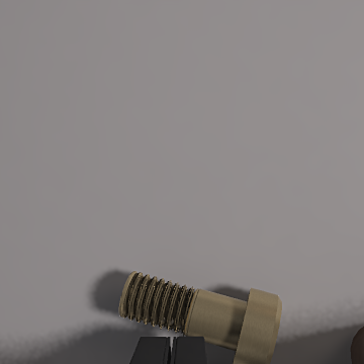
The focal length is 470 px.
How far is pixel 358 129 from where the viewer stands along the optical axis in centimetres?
15.6

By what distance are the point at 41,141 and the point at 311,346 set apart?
4.71 inches

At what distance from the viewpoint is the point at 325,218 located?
0.516 feet

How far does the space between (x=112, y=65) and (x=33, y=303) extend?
92 millimetres

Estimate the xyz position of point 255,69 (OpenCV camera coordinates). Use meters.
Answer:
(0.025, -0.039, 0.163)

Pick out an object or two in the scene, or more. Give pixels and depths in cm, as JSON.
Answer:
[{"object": "bolt", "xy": [206, 315], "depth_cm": 14.3}]

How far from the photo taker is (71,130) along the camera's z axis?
173mm

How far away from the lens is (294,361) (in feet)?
0.516

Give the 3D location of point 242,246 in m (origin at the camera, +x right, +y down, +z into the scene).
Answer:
(0.021, 0.022, 0.162)

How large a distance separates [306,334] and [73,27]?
0.449 ft

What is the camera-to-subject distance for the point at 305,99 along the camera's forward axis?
0.160 m

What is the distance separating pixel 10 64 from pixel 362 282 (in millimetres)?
148

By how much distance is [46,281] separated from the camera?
173mm

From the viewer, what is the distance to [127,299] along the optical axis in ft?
0.487

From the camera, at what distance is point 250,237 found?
0.161m
